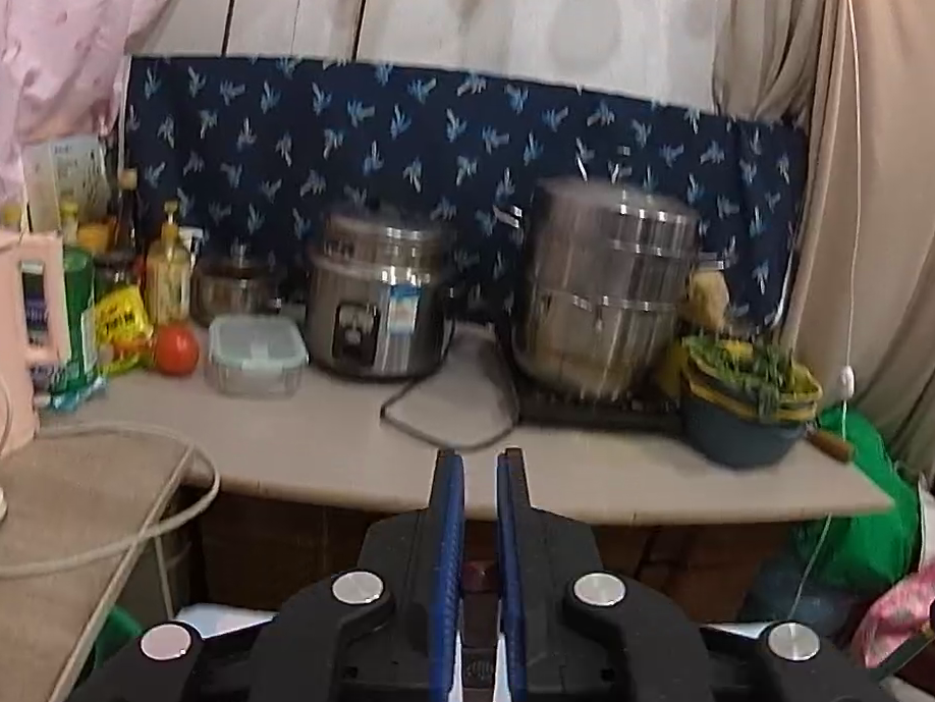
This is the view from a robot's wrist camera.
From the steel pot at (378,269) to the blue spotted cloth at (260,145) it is 17.0 inches.
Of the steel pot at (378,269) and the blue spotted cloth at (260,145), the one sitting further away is the blue spotted cloth.
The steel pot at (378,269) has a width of 8.9 inches.
